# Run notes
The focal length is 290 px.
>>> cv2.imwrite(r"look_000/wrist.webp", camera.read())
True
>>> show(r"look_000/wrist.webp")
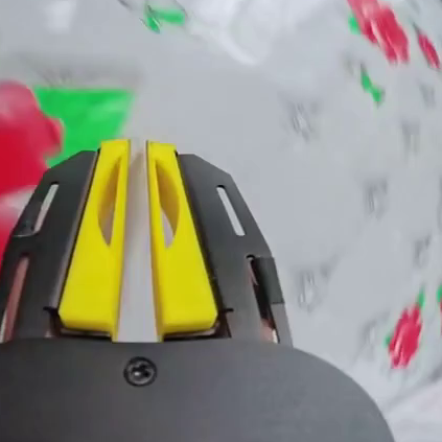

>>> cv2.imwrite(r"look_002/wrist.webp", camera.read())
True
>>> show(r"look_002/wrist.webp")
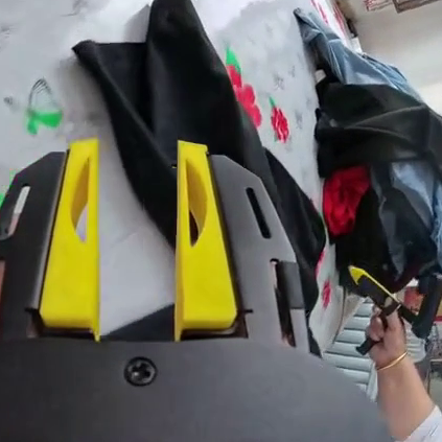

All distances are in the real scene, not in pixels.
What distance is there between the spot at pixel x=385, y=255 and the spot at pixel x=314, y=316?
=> 316 mm.
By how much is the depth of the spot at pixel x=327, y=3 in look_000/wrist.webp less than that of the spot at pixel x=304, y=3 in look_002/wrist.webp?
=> 674 mm.
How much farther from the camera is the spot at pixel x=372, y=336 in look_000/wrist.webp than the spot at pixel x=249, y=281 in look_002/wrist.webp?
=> 215 mm.
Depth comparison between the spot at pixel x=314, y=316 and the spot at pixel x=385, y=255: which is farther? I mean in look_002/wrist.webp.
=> The spot at pixel x=385, y=255.
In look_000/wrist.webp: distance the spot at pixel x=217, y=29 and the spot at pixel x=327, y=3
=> 184 mm.
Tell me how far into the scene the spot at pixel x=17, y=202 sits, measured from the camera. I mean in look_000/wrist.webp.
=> 144 mm.
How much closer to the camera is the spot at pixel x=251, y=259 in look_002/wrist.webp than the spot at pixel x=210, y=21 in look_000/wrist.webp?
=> 122 mm.
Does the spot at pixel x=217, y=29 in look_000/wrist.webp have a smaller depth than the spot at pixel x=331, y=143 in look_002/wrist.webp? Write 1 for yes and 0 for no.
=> 1
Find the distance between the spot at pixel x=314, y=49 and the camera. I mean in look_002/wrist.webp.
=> 868 mm.
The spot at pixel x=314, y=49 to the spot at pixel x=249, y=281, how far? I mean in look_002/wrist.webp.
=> 1023 mm.
